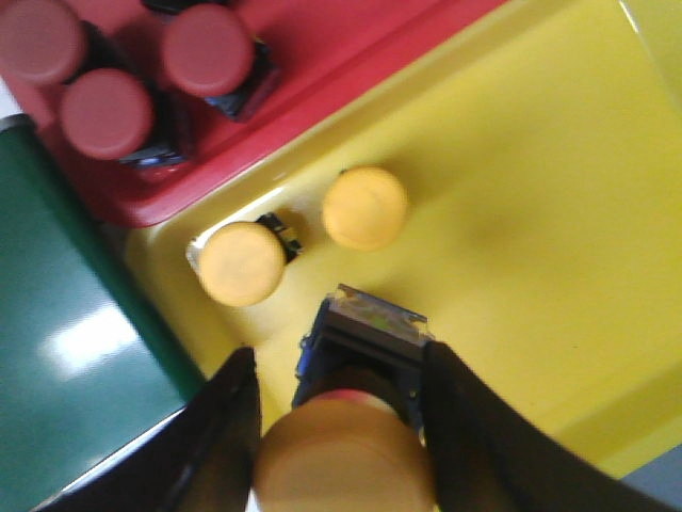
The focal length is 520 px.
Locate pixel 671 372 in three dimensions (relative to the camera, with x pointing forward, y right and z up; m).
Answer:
(0.304, 0.192, -0.074)

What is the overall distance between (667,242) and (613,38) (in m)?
0.118

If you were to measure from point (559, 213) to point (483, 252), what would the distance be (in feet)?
0.157

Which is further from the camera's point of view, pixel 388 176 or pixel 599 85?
pixel 599 85

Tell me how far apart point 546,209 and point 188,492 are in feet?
0.907

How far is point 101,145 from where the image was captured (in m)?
0.227

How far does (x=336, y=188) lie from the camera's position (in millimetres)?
232

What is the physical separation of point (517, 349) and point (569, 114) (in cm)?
13.6

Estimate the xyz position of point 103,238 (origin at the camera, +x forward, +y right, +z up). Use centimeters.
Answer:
(25.0, -11.1, 0.2)

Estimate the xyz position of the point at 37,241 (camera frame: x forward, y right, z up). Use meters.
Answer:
(0.238, -0.135, 0.001)

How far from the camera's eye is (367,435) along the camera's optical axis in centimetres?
9.8

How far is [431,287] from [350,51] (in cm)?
14.1

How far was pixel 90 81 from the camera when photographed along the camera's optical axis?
0.225 m

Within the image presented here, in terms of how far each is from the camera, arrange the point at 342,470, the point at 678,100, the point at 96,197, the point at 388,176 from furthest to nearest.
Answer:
the point at 678,100, the point at 96,197, the point at 388,176, the point at 342,470

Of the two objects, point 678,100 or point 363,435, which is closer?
point 363,435

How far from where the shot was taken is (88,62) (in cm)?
24.0

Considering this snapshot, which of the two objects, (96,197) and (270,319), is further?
(270,319)

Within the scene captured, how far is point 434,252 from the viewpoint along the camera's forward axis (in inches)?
11.96

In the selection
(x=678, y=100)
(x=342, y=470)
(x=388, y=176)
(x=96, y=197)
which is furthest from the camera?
(x=678, y=100)

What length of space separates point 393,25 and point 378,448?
0.253 meters

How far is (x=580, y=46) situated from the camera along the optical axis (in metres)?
0.293

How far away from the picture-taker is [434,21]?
266 millimetres

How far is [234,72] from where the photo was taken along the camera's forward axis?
225mm
